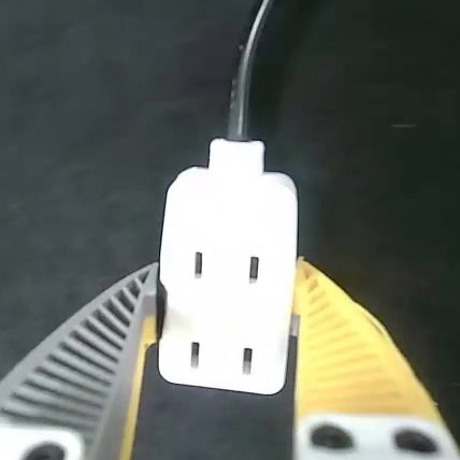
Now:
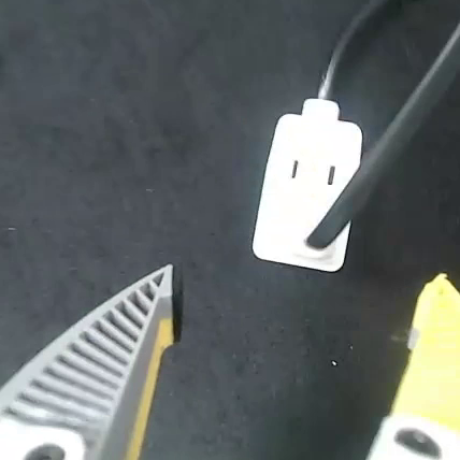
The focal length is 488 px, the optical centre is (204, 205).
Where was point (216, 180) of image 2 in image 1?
hidden
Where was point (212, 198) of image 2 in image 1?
hidden
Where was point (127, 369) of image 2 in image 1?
on the gripper
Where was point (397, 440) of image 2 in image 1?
on the gripper
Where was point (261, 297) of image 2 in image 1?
hidden
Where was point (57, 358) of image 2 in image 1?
on the gripper
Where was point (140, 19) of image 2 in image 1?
out of view
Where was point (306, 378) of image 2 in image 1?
hidden
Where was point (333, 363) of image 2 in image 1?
hidden
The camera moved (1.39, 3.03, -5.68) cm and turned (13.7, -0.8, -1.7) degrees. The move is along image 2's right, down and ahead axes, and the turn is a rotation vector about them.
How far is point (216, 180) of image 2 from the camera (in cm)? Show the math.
In image 1: hidden, so can't triangulate
Depth by eye ~ 17.5 cm
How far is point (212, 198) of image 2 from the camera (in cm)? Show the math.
In image 1: hidden, so can't triangulate
Depth by eye ~ 17.5 cm
